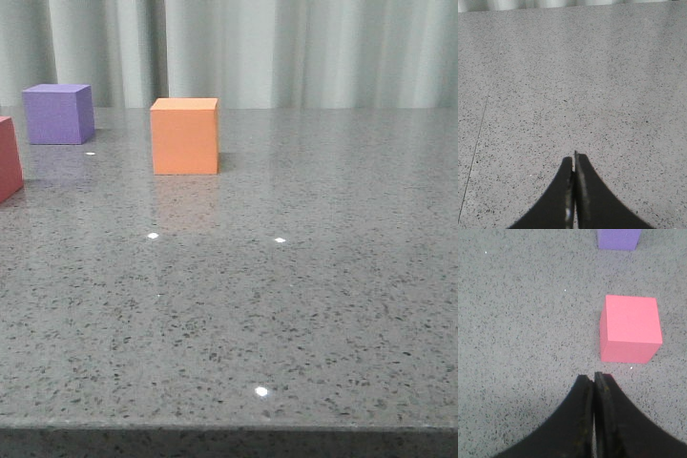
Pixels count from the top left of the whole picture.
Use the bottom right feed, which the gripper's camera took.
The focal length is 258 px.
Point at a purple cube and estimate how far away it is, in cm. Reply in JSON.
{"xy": [620, 233], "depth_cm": 39.6}
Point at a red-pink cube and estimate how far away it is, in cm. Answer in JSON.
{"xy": [630, 328], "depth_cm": 28.0}
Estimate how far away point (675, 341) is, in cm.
34.9
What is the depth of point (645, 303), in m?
0.298
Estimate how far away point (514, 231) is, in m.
0.415
